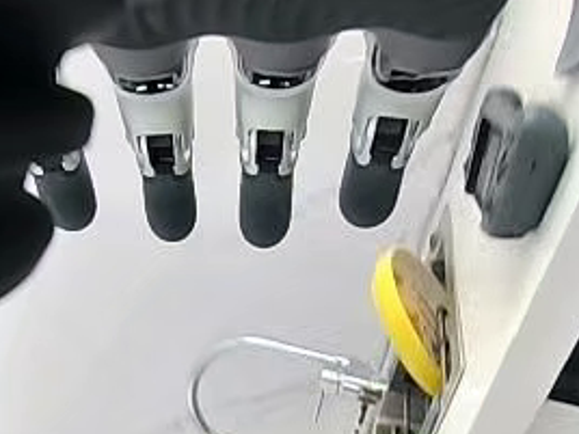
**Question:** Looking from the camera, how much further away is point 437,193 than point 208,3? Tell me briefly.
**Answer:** About 33.8 inches.

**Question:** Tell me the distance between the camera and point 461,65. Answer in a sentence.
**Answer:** The depth is 5.0 inches.

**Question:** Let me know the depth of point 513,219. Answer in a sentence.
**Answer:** I'd say 17.5 inches.

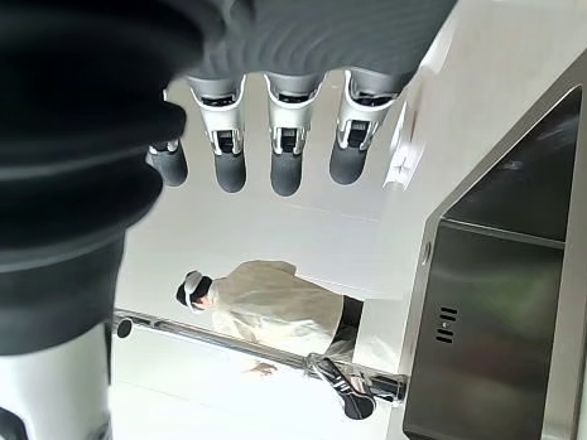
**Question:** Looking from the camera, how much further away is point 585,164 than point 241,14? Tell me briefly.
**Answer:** About 7.0 inches.

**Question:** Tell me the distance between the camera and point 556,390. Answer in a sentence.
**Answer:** The depth is 8.5 inches.

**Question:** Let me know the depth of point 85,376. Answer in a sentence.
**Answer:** I'd say 2.2 inches.

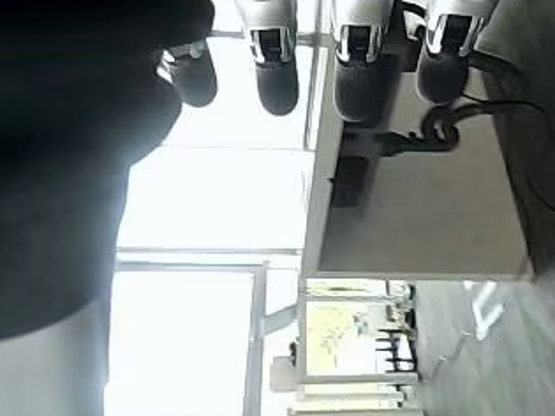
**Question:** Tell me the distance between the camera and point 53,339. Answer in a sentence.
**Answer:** The depth is 2.5 inches.

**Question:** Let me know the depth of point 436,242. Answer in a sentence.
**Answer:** I'd say 61.4 inches.

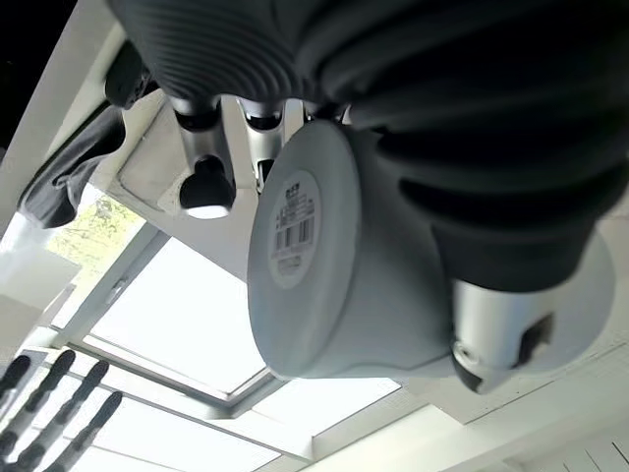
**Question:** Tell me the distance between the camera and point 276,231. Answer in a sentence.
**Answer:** The depth is 4.1 inches.

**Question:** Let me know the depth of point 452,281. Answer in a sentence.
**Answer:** I'd say 2.8 inches.

